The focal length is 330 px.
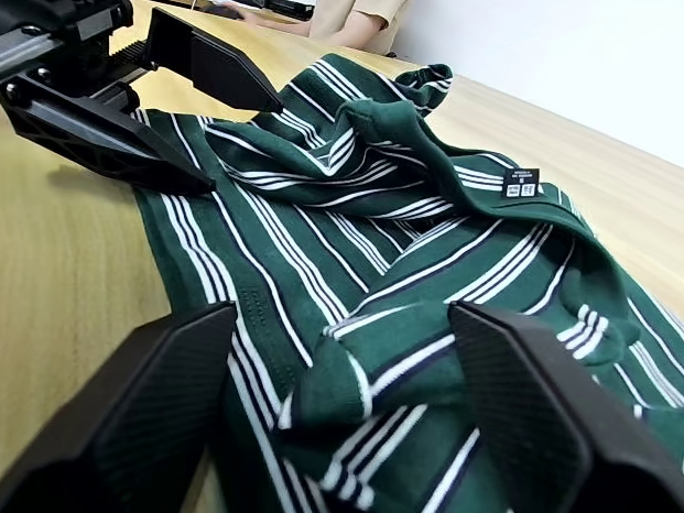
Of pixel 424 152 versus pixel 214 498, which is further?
pixel 424 152

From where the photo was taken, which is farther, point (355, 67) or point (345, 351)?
point (355, 67)

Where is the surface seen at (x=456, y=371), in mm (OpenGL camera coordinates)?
(32, -32, -91)

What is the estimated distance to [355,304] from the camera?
0.412 feet

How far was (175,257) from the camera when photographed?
0.12 meters

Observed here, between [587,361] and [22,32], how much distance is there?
0.24 meters

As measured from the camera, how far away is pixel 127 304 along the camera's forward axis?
0.11 metres

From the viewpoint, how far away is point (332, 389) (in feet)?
0.27

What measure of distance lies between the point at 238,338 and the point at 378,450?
0.05 m

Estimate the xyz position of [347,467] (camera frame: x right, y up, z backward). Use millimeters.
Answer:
(1, -49, -74)

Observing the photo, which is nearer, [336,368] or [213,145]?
[336,368]

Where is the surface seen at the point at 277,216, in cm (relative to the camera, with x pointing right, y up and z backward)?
(-3.0, 1.9, -15.9)

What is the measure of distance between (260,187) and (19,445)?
0.414 feet

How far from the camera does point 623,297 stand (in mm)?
140

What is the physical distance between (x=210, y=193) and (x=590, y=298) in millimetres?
173

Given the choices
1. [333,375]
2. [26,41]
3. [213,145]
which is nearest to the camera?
[333,375]

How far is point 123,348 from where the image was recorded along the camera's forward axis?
0.07 metres

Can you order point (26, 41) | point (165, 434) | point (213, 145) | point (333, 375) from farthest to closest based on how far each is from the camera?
point (213, 145)
point (26, 41)
point (333, 375)
point (165, 434)

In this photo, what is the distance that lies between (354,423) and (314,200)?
113mm

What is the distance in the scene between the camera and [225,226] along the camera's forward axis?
145 millimetres

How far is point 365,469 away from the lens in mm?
75

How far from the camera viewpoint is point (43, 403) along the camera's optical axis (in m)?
0.08

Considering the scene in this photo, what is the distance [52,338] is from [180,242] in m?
0.05
